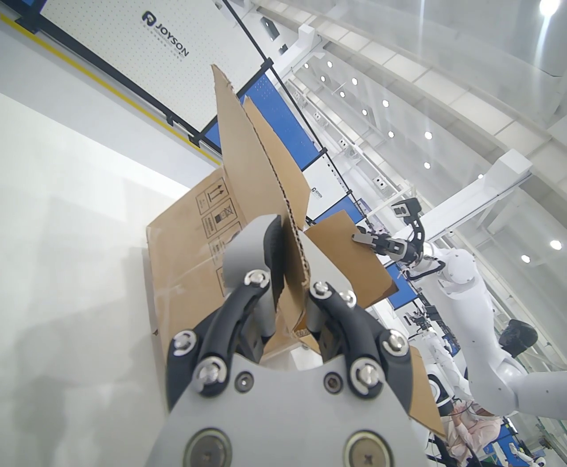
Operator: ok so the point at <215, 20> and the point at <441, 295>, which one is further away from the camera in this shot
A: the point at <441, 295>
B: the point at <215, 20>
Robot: B
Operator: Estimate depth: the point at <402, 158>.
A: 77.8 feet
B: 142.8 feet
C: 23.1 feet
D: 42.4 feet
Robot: C
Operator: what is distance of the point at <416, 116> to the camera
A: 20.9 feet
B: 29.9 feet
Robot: A
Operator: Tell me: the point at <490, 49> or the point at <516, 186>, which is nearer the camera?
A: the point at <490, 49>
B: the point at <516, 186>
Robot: A
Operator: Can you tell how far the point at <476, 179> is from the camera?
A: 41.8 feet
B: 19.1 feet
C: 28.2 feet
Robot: B
